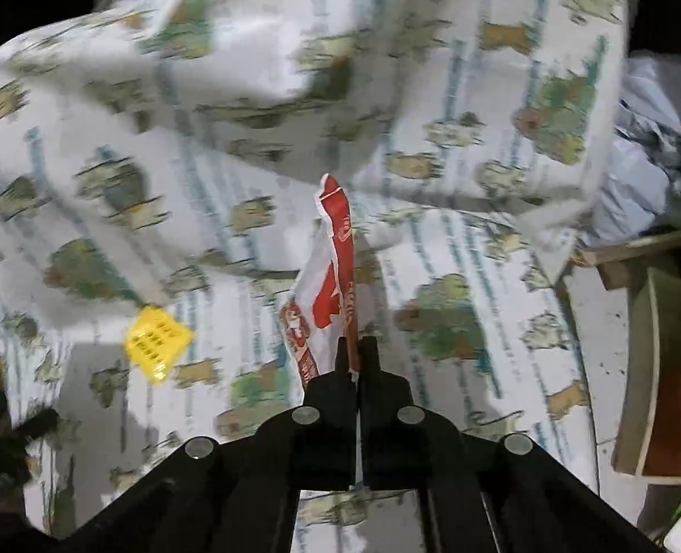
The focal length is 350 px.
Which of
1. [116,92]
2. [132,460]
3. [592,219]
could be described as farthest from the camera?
[592,219]

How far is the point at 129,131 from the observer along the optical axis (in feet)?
0.573

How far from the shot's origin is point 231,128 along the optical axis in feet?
0.636

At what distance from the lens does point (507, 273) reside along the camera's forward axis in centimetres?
27.4

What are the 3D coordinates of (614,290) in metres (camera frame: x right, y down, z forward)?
(0.430, 0.029, 0.416)

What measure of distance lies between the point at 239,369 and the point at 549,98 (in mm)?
318

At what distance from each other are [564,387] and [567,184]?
16.7cm

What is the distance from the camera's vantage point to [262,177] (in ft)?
0.812

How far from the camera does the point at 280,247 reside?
0.840 ft

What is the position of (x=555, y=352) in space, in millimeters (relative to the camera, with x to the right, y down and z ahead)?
(171, 63, 232)

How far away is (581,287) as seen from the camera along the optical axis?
1.405 feet

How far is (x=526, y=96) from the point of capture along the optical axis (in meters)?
0.200

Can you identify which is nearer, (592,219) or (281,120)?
(281,120)

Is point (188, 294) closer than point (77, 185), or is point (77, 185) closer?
point (77, 185)

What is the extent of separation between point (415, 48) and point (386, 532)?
1.050 feet

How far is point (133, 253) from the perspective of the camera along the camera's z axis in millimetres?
229

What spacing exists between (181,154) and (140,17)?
0.341 ft

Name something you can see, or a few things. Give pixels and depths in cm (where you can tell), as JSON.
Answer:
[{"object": "cat-print cloth", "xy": [256, 116], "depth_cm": 17.6}, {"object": "wooden board", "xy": [642, 373]}, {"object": "yellow sachet", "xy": [154, 341], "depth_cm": 27.2}]
